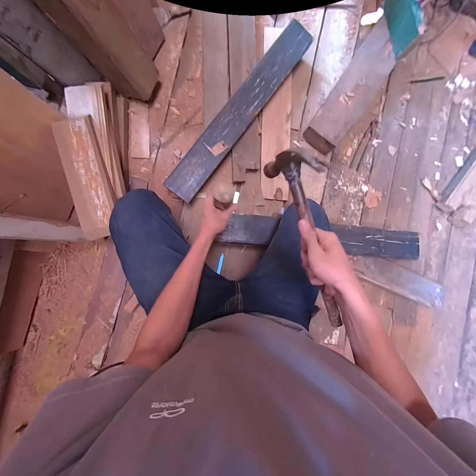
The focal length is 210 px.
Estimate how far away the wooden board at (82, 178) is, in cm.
58.9
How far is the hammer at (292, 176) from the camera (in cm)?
33.8
